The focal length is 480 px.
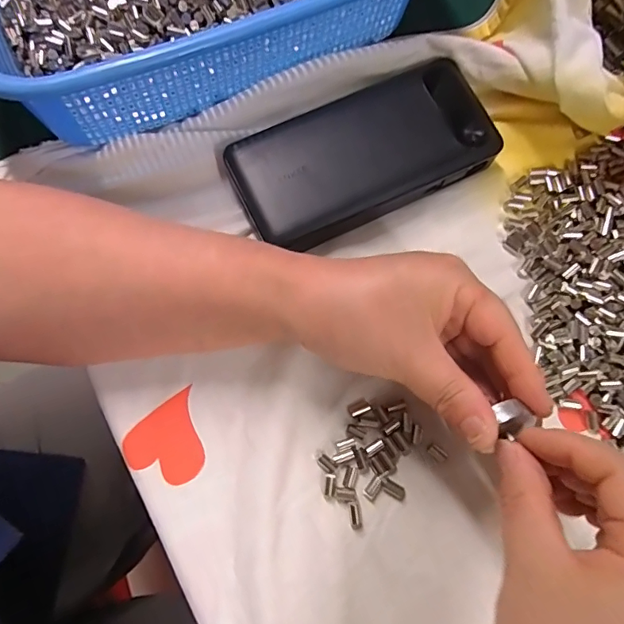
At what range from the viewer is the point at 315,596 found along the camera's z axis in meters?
0.236

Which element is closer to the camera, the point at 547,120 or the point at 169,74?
the point at 169,74

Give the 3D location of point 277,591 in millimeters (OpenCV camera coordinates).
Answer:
(-17, 138, 235)

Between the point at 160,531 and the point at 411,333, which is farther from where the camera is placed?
the point at 160,531

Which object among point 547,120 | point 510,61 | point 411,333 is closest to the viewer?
point 411,333

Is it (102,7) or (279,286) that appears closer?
(279,286)

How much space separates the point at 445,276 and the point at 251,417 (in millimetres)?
126

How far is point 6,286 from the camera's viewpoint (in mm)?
211

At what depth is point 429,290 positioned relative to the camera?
0.685 feet

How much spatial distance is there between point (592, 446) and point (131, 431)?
0.713 ft

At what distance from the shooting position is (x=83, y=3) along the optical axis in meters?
0.302

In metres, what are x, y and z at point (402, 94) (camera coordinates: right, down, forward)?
(0.055, -0.131, 0.288)

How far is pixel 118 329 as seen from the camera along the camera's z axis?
0.734 ft

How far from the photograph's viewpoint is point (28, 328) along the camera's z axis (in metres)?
0.220

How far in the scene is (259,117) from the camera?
29.8 cm

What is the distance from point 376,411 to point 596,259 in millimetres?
155

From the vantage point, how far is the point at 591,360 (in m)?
0.266

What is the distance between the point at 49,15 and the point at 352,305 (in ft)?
0.898

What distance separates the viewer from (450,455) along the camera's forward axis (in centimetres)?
25.5

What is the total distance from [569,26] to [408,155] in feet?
0.330

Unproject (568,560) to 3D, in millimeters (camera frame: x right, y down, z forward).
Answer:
(90, 87, 167)

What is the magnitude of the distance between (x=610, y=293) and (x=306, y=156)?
19.1cm

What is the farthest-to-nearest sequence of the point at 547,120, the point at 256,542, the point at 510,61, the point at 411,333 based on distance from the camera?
1. the point at 547,120
2. the point at 510,61
3. the point at 256,542
4. the point at 411,333
